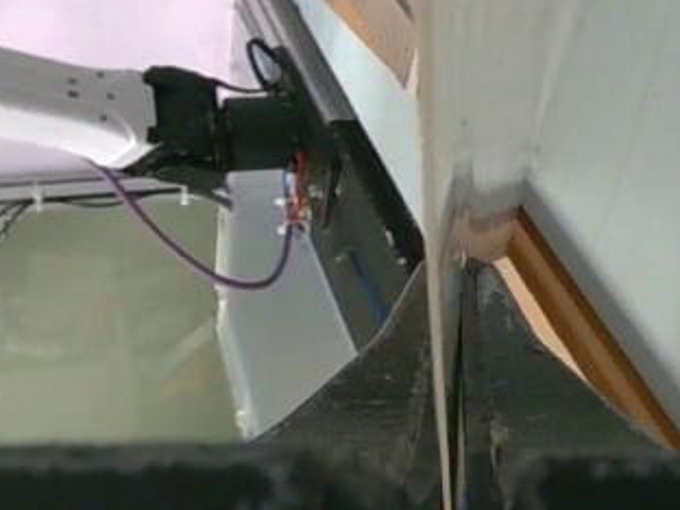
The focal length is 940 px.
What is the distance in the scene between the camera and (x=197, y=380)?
1.372 metres

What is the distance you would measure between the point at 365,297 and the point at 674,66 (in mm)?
386

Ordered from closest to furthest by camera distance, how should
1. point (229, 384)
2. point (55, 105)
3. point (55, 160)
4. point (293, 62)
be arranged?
point (55, 105) → point (293, 62) → point (55, 160) → point (229, 384)

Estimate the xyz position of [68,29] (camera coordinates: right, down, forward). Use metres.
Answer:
(-0.287, -0.243, 1.029)

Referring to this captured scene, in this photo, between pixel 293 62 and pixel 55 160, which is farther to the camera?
pixel 55 160

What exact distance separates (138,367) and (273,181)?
0.515m

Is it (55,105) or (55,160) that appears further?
(55,160)

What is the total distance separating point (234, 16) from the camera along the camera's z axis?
3.490 feet

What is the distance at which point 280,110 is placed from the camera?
0.776 meters

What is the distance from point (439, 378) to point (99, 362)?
1.259 meters

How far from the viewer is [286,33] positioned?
0.815 m

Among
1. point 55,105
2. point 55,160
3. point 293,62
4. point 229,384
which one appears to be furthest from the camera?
point 229,384

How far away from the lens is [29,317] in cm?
123.1

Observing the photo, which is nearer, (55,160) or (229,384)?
(55,160)

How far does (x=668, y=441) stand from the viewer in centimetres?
33.9

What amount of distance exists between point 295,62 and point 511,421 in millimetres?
729

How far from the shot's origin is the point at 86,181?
1128 millimetres

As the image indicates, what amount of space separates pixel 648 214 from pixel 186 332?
1.031 m

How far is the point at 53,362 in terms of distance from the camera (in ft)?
4.217

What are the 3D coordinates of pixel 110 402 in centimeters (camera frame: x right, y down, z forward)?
(-30.7, 19.7, 135.1)

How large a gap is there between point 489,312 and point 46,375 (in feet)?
4.105

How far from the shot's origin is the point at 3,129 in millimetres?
658

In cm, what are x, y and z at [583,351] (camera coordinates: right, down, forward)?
(10.2, 4.0, 38.7)
